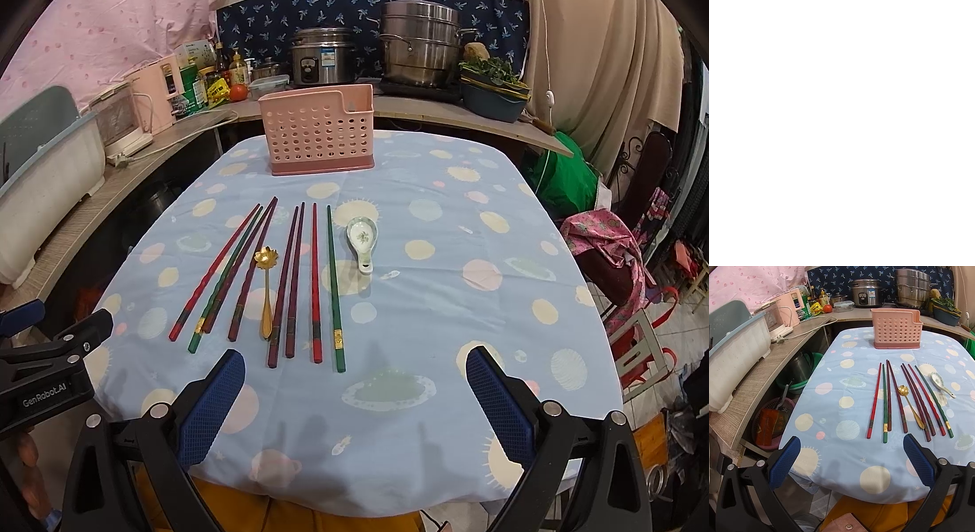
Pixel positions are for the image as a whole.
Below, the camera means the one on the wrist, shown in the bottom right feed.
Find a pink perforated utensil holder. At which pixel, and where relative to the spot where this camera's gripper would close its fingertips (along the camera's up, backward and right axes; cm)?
(897, 328), offset (27.7, -22.3, 17.5)

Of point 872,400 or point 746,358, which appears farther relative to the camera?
point 746,358

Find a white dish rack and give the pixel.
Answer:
(726, 358)

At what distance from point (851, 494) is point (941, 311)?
103.1 cm

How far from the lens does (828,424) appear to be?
26.8 centimetres

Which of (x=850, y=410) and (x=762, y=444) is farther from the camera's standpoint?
(x=762, y=444)

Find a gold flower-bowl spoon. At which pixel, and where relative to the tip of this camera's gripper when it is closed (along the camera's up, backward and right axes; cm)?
(909, 403), offset (2.4, -13.0, 14.5)

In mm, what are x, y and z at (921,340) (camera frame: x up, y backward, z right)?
(263, -433, 349)

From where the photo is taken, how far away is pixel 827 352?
0.48 m

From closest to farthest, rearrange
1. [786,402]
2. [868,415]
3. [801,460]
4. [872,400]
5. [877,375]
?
[801,460] → [868,415] → [872,400] → [877,375] → [786,402]

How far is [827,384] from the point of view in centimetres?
34.9

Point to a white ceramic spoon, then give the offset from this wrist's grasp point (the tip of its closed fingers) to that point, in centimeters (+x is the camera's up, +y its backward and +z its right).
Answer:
(939, 382), offset (8.0, -14.2, 26.3)

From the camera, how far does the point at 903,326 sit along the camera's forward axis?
0.34m

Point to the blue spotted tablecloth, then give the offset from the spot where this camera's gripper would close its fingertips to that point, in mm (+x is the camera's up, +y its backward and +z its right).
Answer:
(855, 389), offset (60, -189, 24)

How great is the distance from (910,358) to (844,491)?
1.370ft

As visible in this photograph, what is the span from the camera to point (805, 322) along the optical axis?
2.177 feet

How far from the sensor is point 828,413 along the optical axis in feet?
0.94

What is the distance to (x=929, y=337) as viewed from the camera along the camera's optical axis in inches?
17.92

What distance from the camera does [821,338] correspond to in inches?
30.22

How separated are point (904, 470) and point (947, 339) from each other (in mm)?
680

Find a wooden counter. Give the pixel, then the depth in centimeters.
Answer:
(754,381), 32.8 centimeters

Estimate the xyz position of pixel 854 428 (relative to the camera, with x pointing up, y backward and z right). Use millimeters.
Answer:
(-60, -250, 26)

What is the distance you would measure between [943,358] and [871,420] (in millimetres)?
377
